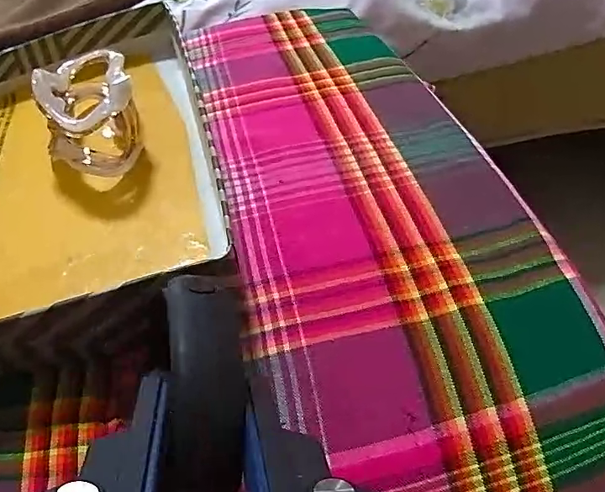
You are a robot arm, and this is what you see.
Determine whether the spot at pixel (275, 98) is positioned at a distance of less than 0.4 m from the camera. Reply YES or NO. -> YES
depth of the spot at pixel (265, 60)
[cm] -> 29.4 cm
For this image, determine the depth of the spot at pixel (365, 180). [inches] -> 8.5 in
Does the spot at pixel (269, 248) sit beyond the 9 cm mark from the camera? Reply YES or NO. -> YES
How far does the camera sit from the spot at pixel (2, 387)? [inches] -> 6.2 in
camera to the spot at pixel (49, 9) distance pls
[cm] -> 55.6 cm
